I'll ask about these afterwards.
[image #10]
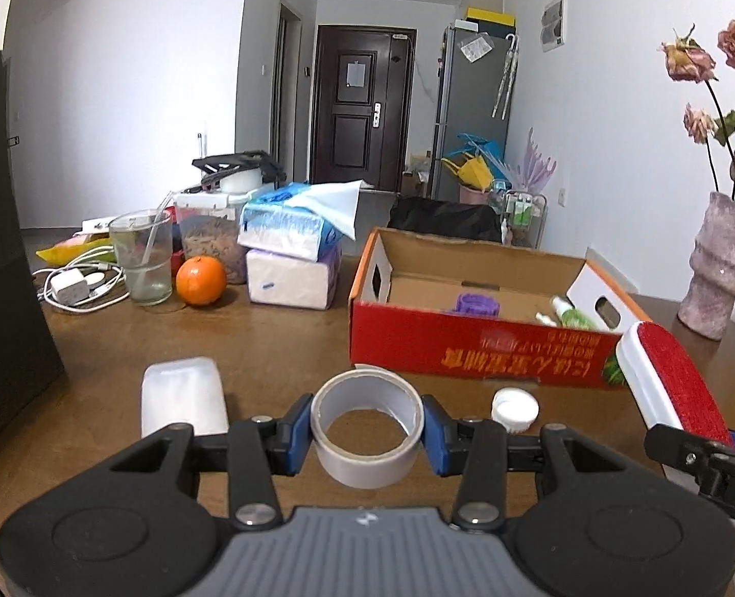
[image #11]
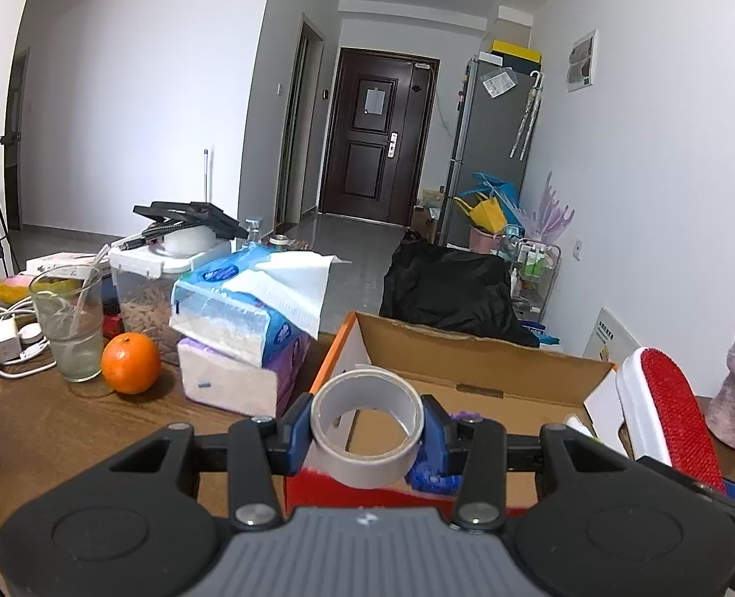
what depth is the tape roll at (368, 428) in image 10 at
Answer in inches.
11in
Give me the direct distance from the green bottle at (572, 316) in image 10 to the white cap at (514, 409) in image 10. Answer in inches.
8in
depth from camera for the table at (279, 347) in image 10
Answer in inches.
15in
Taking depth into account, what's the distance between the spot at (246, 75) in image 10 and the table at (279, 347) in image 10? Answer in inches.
108in
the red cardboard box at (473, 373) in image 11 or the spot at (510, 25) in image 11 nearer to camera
The red cardboard box at (473, 373) in image 11
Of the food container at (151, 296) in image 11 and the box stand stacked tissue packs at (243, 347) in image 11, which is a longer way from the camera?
The food container
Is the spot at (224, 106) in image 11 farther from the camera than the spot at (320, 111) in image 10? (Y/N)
N
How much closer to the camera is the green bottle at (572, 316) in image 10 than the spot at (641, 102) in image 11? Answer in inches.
25in
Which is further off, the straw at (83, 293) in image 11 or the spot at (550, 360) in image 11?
The spot at (550, 360) in image 11
